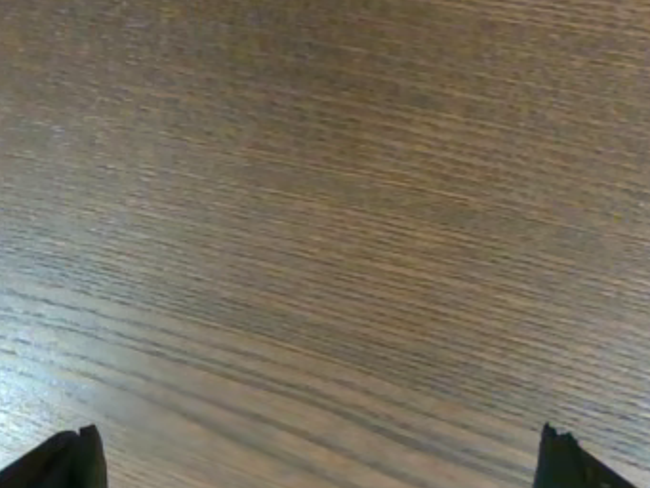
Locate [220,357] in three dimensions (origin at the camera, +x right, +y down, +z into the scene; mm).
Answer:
(-32, 35, 188)

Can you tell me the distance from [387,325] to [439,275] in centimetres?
2.0

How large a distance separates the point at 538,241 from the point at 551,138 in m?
0.026

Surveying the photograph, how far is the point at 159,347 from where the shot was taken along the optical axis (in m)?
0.193

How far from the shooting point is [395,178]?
165 mm

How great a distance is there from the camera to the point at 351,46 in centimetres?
16.2

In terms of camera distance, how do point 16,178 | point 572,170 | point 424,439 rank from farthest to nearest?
1. point 16,178
2. point 424,439
3. point 572,170

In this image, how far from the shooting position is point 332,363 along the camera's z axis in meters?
0.179

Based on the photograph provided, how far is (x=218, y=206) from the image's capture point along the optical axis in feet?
0.589

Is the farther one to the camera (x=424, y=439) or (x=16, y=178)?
(x=16, y=178)

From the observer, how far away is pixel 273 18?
16.6 cm

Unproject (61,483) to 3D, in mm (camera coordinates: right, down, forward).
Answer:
(-37, 34, 86)

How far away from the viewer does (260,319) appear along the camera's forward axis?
0.182 meters

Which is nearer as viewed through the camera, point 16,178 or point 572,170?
point 572,170

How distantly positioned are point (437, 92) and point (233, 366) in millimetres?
99

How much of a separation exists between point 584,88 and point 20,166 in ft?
0.548

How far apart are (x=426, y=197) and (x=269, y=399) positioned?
77mm

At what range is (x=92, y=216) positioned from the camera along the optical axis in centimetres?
19.1

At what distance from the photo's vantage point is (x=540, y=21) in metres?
0.149

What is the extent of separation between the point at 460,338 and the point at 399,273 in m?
0.024

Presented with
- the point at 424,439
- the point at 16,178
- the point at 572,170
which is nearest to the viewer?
the point at 572,170

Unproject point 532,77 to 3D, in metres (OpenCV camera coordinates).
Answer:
(0.050, -0.041, 0.152)

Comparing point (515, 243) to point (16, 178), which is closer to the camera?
point (515, 243)
